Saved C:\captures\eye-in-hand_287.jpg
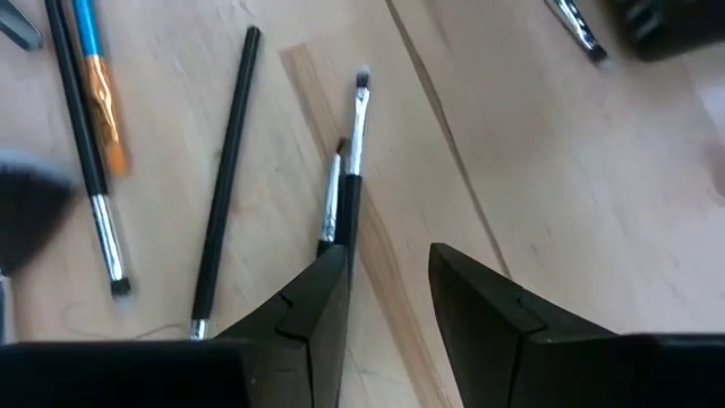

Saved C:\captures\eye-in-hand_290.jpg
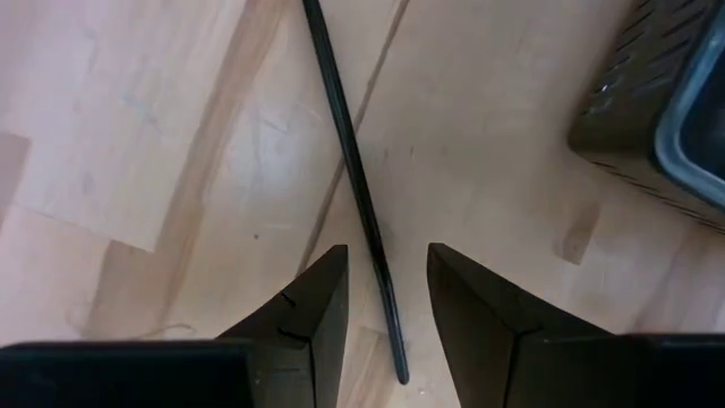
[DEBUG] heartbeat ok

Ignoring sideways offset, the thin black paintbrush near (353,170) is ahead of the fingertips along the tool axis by 2.3 cm.
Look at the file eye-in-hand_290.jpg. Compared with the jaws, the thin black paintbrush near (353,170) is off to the left.
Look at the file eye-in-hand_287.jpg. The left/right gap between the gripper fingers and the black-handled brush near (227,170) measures 5.7 cm left.
